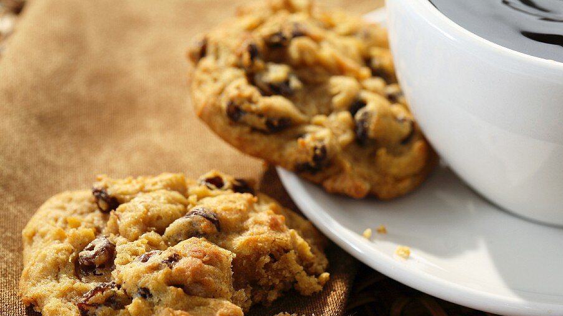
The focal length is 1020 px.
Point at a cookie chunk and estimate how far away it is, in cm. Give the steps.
Position in the image: (165, 267)
Edges: (22, 278), (324, 257)
Size in pixels = sqrt((324 - 22)^2 + (278 - 257)^2) = 303 px
Real size ≈ 7.2 cm
Depth = focal length * real size / size in pixels = 1020 * 7.2 / 303 = 24.2 cm
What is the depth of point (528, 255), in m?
0.27
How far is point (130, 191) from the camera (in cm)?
25.7
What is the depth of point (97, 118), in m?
0.32
